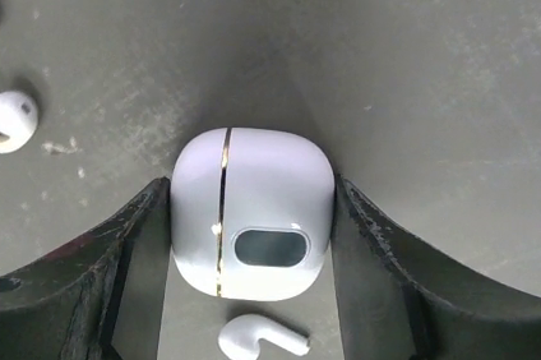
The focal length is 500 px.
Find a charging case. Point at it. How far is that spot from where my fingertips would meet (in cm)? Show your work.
Where the fingertips would meet: at (253, 189), depth ≈ 14.9 cm
Charging case: at (251, 208), depth ≈ 13.1 cm
Ahead = object depth − fingertip depth = 13.1 − 14.9 = -1.8 cm
Right of the fingertips ≈ 0.0 cm
Down from the fingertips ≈ 0.3 cm
Straight-line distance = √(ahead² + right² + down²) = √((-1.8)² + 0.0² + 0.3²) = 1.8 cm
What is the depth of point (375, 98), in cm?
13.7
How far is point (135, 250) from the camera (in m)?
0.096
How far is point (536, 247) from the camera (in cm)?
15.0
